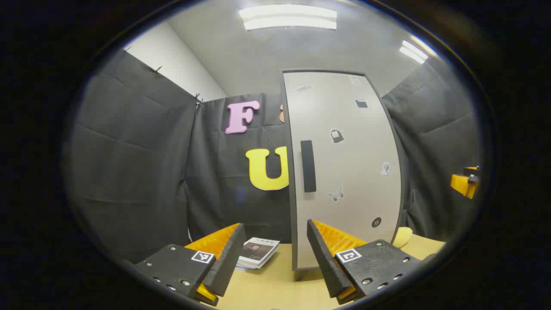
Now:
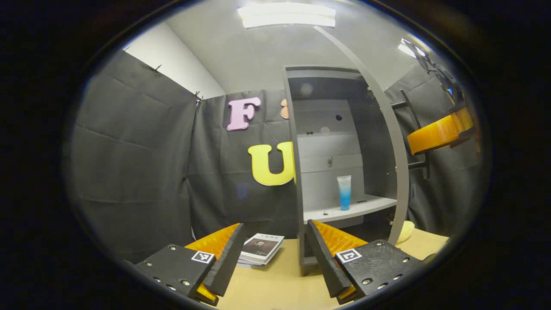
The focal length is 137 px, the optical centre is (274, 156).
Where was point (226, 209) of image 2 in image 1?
[222, 212]
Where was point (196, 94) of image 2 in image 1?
[196, 96]
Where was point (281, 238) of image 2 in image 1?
[277, 243]
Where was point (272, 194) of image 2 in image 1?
[269, 199]
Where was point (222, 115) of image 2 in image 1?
[221, 118]
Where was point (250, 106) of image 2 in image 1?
[249, 109]
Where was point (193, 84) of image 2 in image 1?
[193, 86]
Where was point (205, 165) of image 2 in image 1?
[203, 168]
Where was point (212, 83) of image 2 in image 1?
[213, 86]
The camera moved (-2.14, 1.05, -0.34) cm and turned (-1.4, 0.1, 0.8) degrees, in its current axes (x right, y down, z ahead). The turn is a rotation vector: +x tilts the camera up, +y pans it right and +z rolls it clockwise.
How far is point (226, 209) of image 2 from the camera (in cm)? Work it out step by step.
Same point in image 1: (222, 212)
Lens distortion: too large to triangulate
Depth by eye: about 91.9 cm
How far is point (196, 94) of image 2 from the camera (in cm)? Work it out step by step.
Same point in image 1: (196, 96)
Lens distortion: too large to triangulate
Depth by eye: about 120.4 cm
